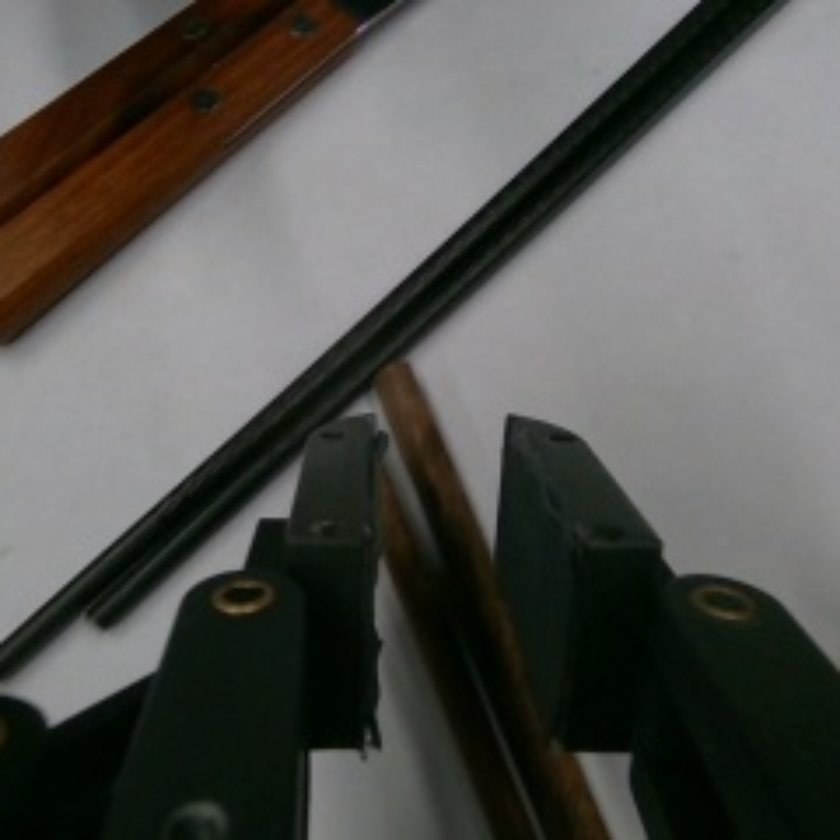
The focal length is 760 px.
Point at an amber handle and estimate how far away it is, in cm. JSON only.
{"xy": [82, 218], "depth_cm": 13.7}
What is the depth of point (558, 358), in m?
0.14
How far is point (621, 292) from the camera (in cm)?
14.1
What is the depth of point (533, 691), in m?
0.08
